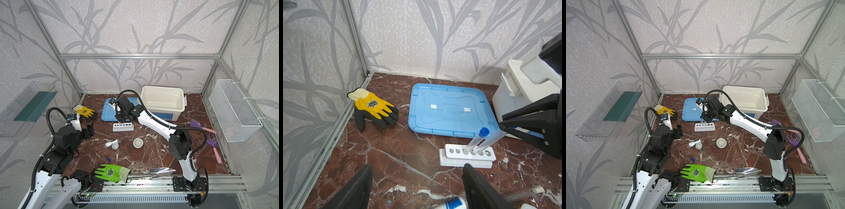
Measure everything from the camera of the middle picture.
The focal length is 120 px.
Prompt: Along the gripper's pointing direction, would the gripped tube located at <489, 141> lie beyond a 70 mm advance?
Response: Yep.

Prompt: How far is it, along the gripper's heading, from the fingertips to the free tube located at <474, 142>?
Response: Looks like 151 mm.

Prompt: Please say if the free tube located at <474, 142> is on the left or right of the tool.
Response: Pretty sure it's right.

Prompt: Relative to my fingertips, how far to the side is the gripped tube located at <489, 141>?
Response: 169 mm to the right, roughly.

